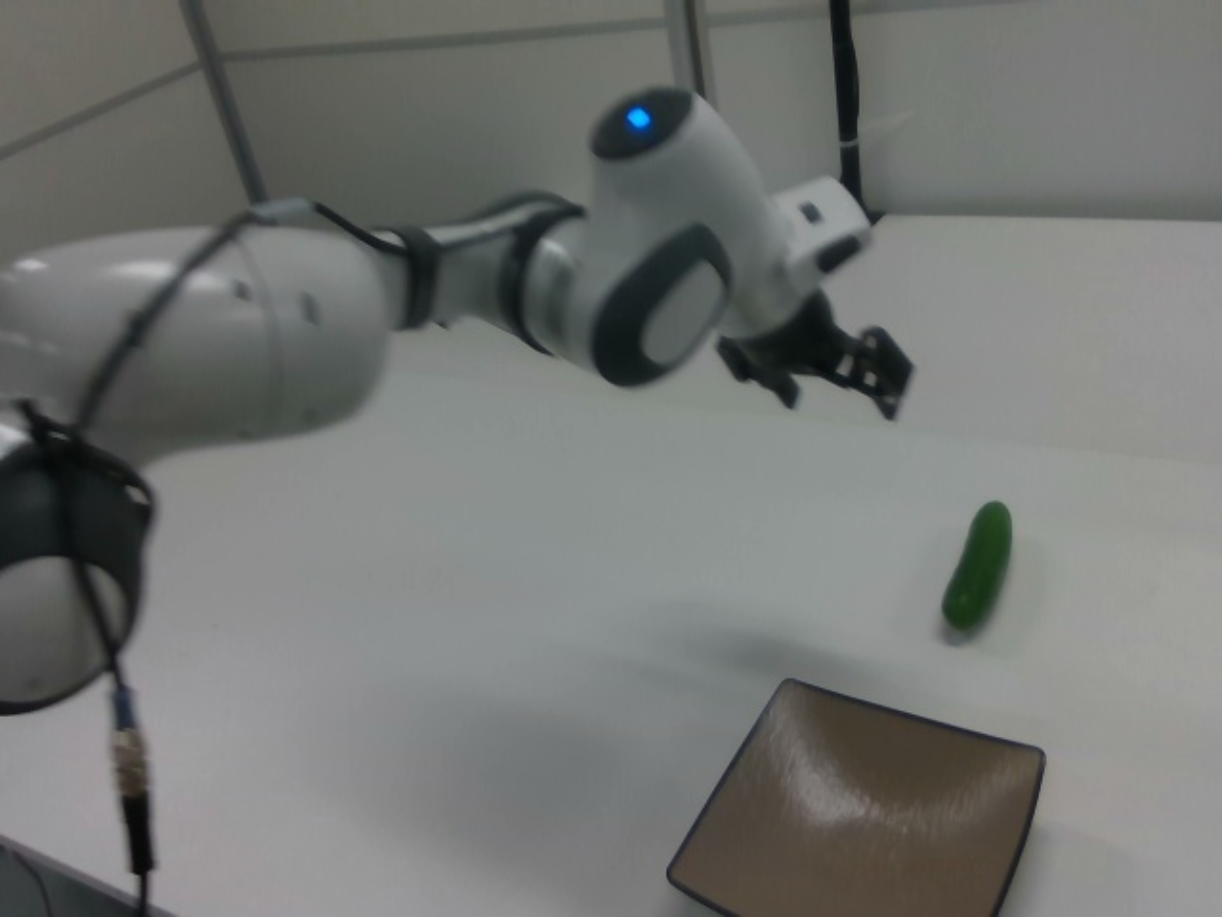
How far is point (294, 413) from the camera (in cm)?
57.2
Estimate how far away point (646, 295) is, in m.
0.700
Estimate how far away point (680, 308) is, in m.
0.715
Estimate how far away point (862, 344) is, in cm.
85.2
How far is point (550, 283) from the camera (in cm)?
73.2
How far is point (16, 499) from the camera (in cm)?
47.2
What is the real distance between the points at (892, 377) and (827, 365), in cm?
5.0
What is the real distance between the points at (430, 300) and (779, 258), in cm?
23.3
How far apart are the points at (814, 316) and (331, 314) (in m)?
0.391
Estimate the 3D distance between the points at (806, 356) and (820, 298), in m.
0.043
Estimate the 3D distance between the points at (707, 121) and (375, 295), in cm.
24.2
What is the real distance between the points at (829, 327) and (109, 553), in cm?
53.6
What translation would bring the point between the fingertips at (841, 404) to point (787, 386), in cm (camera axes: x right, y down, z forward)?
-4.2, -1.5, 1.3
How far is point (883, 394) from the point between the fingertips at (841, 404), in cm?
7.2
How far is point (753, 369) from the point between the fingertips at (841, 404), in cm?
7.9
